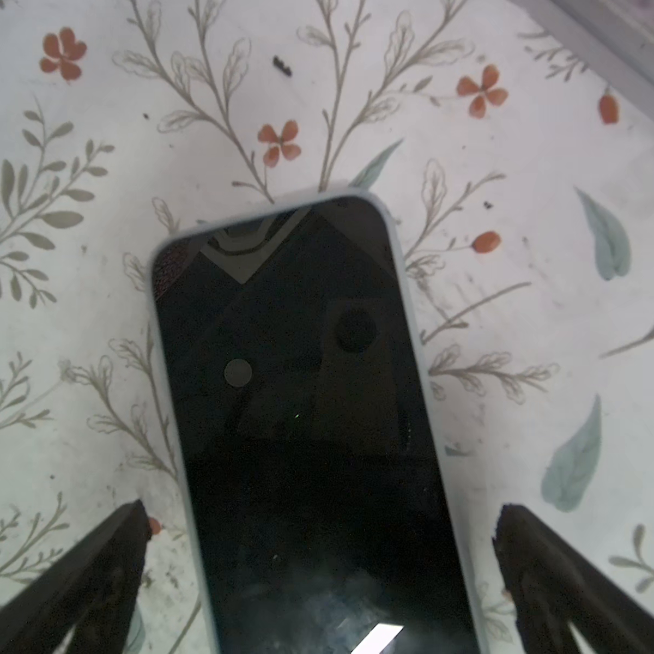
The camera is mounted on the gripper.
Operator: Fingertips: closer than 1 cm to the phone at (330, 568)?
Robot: no
